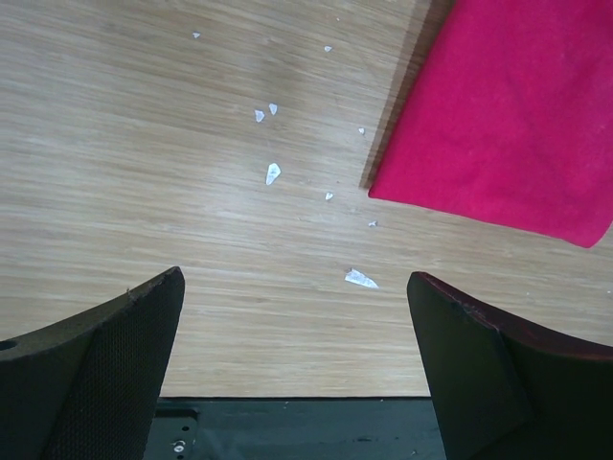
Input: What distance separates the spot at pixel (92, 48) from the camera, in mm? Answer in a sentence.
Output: Seen from the camera, the spot at pixel (92, 48) lies at a depth of 213 millimetres.
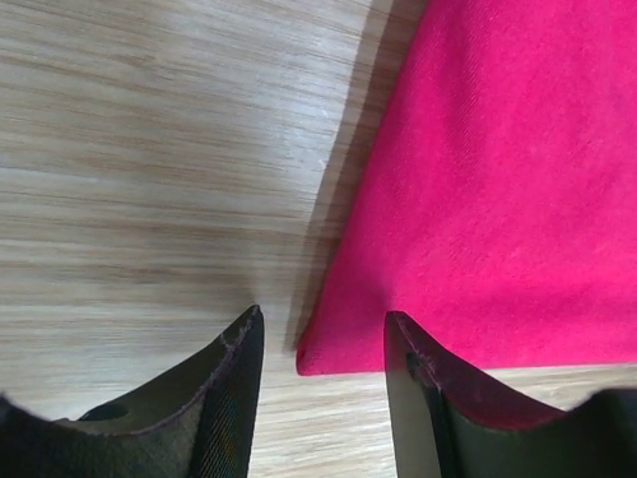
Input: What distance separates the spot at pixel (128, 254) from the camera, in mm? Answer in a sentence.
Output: Seen from the camera, the spot at pixel (128, 254) lies at a depth of 128 millimetres.
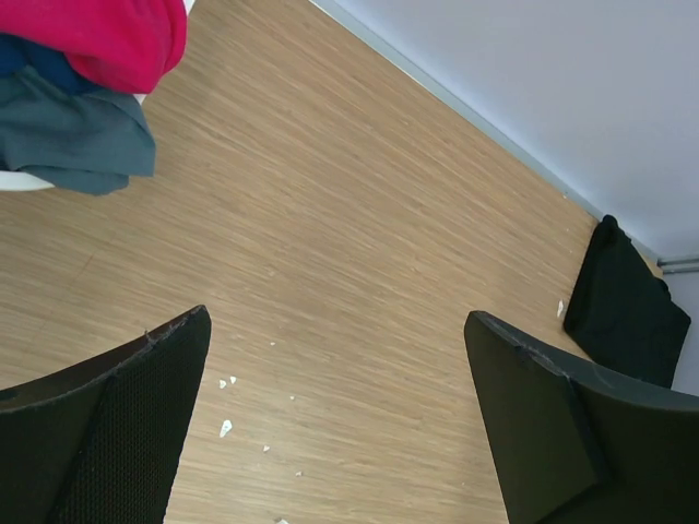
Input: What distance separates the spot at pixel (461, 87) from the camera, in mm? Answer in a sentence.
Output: Seen from the camera, the spot at pixel (461, 87) lies at a depth of 607 millimetres.
